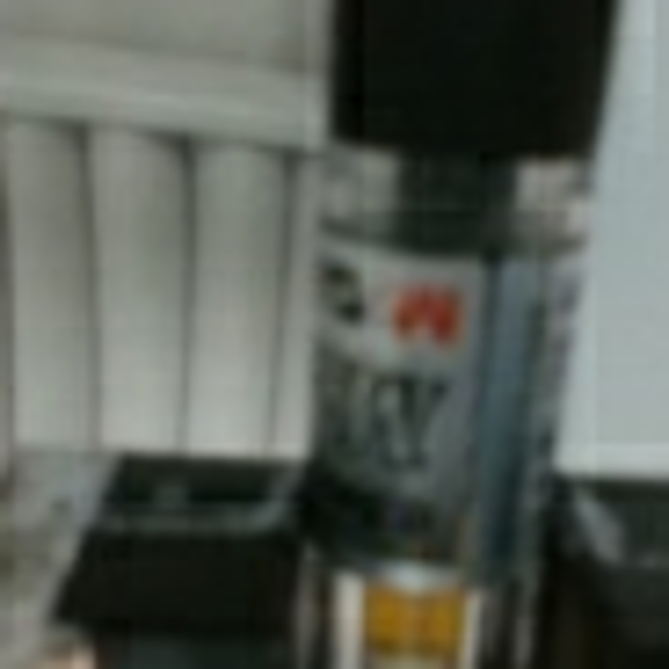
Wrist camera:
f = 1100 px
**Question:** What depth does the camera see the point at (25,156) at? Report lengths in metres. Just the number.
**Answer:** 0.120

**Question:** what is distance of the point at (170,127) to the camera
Report lengths in metres. Just the number.
**Answer:** 0.119

**Question:** depth of the point at (76,250)
Report lengths in metres. Just the number.
**Answer:** 0.124

**Question:** How far does the camera sit from the point at (229,25)? Report lengths in metres. Just the number.
**Answer:** 0.129

**Question:** What depth would a depth sensor at the camera report for the point at (83,279)? Report lengths in metres. Just the number.
**Answer:** 0.125

**Question:** From the camera's point of view, is the point at (39,352) more than 0.2 m away?
**Answer:** No.

